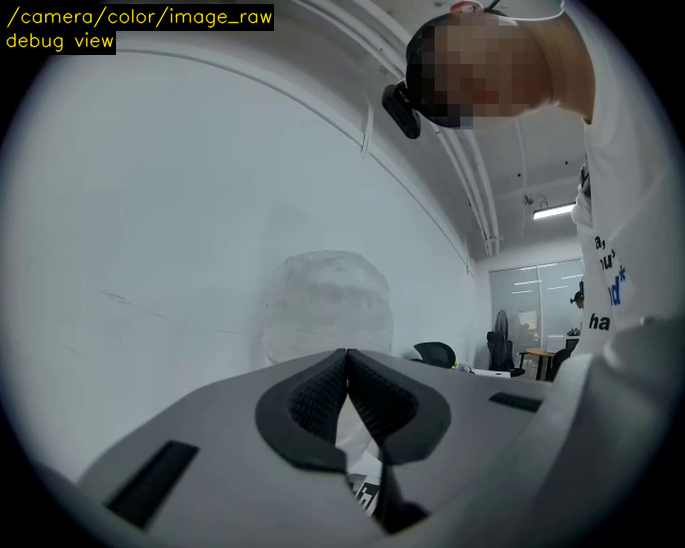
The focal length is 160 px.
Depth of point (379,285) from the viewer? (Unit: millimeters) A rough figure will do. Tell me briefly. The camera sees point (379,285) at a depth of 299 mm.
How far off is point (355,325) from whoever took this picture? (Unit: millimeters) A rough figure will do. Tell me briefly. The range from the camera to point (355,325) is 243 mm.
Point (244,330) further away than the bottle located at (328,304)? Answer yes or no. yes
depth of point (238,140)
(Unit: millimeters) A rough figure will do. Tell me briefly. In this image, the depth of point (238,140) is roughly 354 mm.
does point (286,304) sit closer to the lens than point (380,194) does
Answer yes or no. yes
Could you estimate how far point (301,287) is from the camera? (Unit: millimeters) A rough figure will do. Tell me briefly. The distance from the camera to point (301,287) is 230 mm.
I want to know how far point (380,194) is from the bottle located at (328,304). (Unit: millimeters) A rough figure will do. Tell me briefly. The distance separating point (380,194) and the bottle located at (328,304) is roughly 749 mm.
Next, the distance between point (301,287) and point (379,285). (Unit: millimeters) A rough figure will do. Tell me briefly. Point (301,287) and point (379,285) are 146 mm apart.
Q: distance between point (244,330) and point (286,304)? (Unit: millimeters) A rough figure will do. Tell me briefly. The distance separating point (244,330) and point (286,304) is roughly 207 mm.
